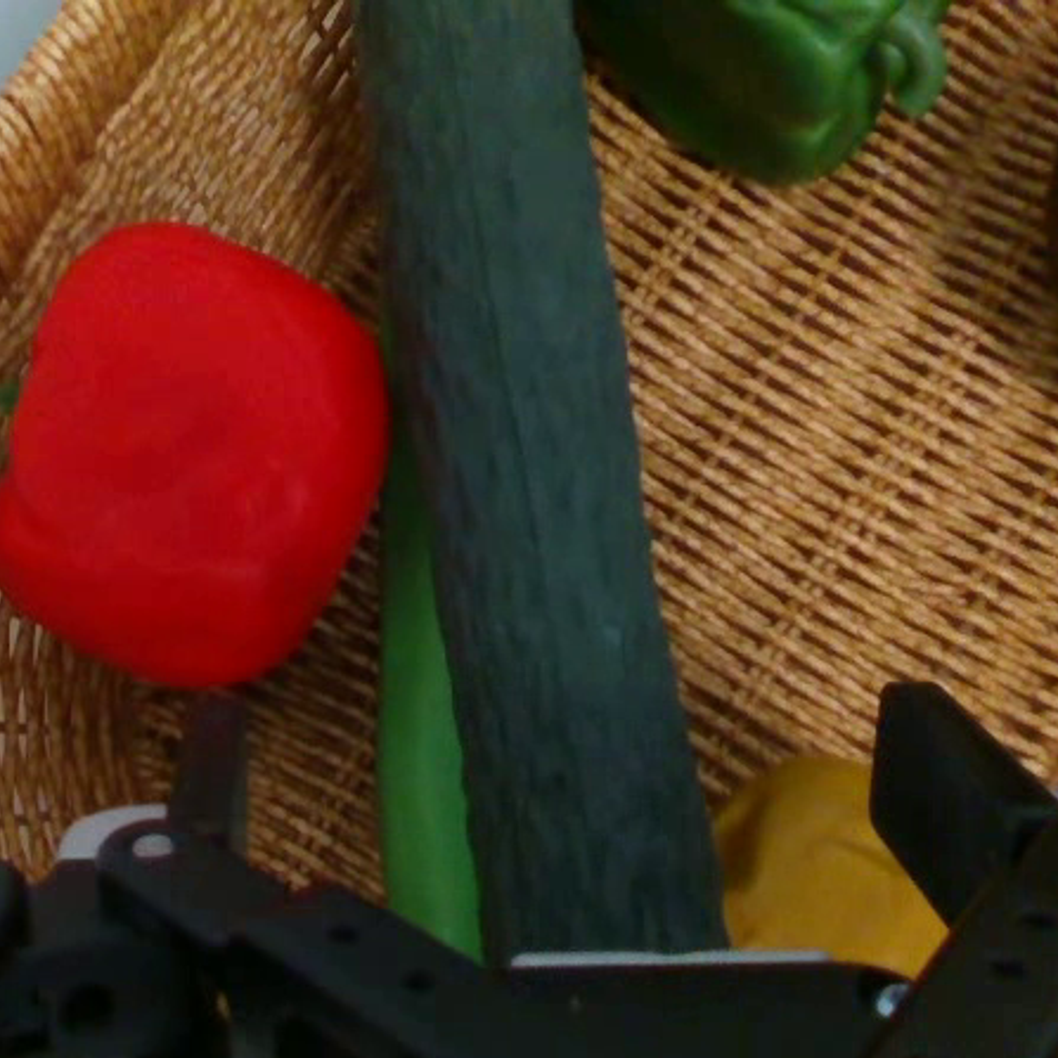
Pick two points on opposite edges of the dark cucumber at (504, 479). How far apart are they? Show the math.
Physical span ≈ 3.4 cm
Endpoints: (421, 493), (640, 457)
Span in pixels = sqrt((640 - 421)^2 + (493 - 457)^2) = 222 px
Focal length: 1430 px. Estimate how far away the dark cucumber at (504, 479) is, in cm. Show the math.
Depth = focal length * physical span / span in pixels = 1430 * 3.4 / 222 = 21.9 cm
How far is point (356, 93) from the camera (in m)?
0.295
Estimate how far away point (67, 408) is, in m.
0.230
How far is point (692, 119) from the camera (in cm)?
28.9
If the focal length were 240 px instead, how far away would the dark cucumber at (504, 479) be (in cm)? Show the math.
Depth = focal length * physical span / span in pixels = 240 * 3.4 / 222 = 3.7 cm
